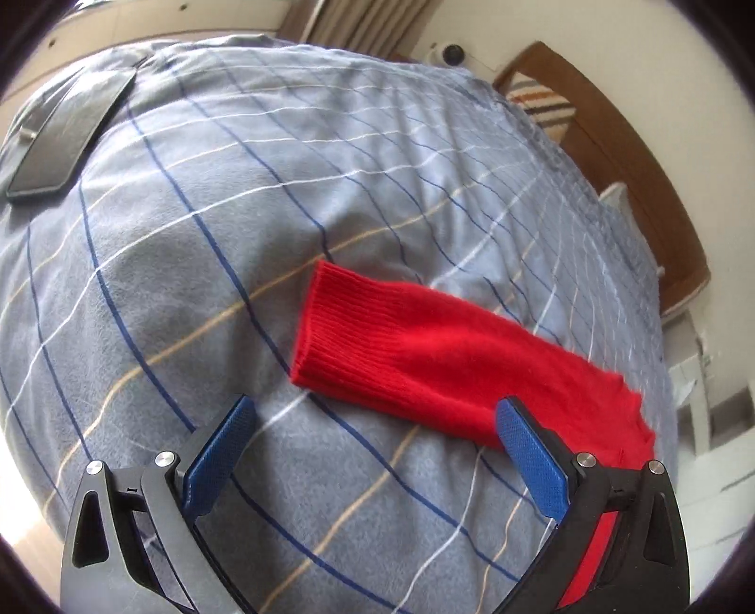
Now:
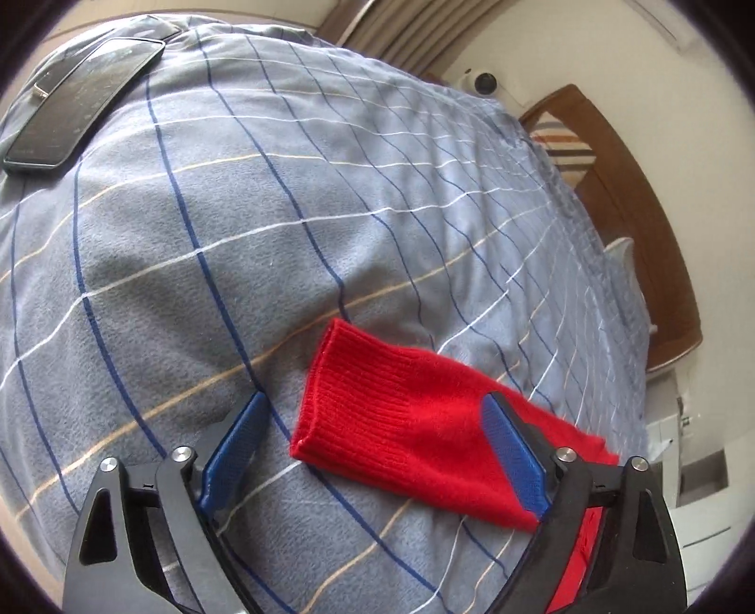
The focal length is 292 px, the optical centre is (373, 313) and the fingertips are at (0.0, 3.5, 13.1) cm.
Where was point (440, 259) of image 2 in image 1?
[418, 209]
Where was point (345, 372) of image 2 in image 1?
[335, 306]
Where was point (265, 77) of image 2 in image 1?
[232, 82]
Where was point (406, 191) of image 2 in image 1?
[377, 156]
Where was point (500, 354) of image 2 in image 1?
[491, 288]
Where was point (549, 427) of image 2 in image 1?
[557, 358]
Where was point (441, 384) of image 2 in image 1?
[432, 315]
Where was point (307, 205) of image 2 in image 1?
[285, 173]
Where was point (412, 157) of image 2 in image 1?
[380, 128]
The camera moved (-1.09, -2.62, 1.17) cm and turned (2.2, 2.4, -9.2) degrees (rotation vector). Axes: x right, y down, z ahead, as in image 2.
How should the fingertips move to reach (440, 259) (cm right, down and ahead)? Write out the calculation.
Same point in image 1: (418, 209)
Lens distortion: too large to triangulate
Estimated depth ≈ 20.6 cm
Right of the camera ≈ 4.9 cm
Down from the camera ≈ -4.0 cm
From the fingertips = (right, down, depth) - fingertips = (4.9, -4.0, 20.6) - (0.0, 3.5, 13.1) = (4.9, -7.5, 7.5) cm
Between the fingers? no
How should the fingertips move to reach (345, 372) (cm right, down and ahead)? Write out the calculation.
Same point in image 1: (335, 306)
Lens distortion: small
Corrected for the turn = (335, 306) rotated by (-2.2, -2.4, 9.2) degrees = (323, 310)
Shift in y = 310 - 372 = -62 px
Pixels from centre = 310 - 313 = -3 px
Depth = (focal length · move down - pixels from centre · move ahead) / shift = (292 · (-2.62) - (-3) · 1.17) / (-62) = (-765.04 - (-3.51)) / (-62) = -761.53 / (-62) = 12.3 cm
Right of the camera = (x - centre x) · depth / focal length = (345 - 373) · 12.3 / 292 = -1.2 cm
Down from the camera = (y - centre y) · depth / focal length = (372 - 313) · 12.3 / 292 = 2.5 cm
From the fingertips = (right, down, depth) - fingertips = (-1.2, 2.5, 12.3) - (0.0, 3.5, 13.1) = (-1.2, -1.0, -0.8) cm
Between the fingers? maybe
